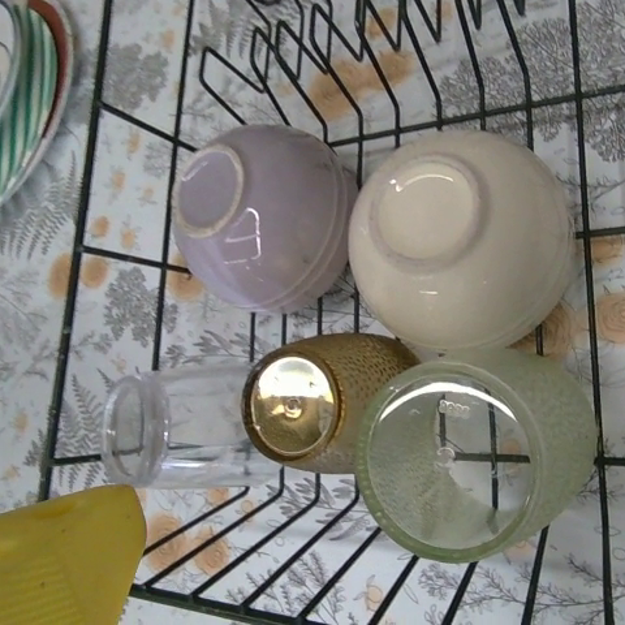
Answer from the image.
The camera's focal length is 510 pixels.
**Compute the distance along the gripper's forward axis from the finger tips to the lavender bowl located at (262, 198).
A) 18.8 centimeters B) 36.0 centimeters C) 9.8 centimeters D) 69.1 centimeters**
A

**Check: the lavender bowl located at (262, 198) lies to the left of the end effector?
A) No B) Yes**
B

